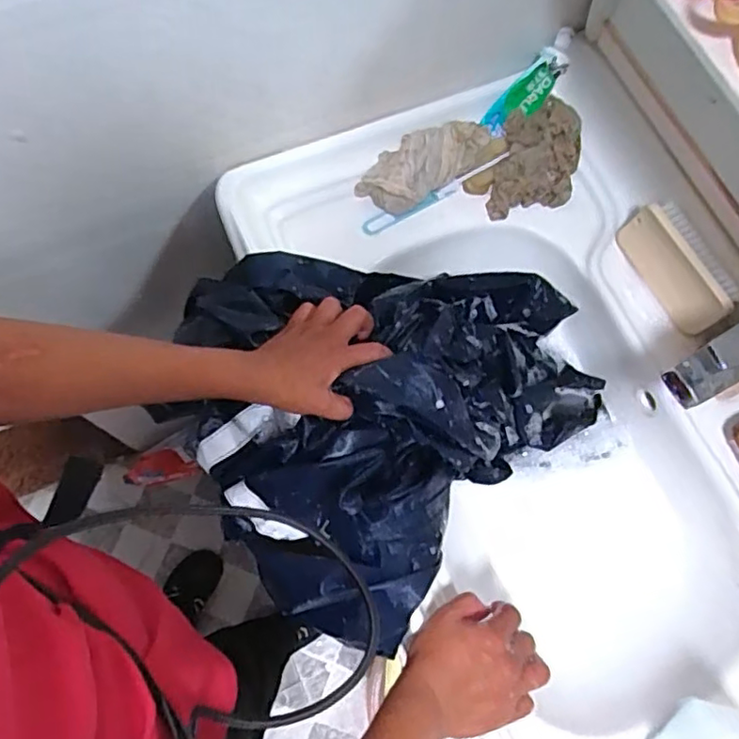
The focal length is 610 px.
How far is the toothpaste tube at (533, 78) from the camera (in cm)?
71.9
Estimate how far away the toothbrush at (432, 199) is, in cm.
71.5
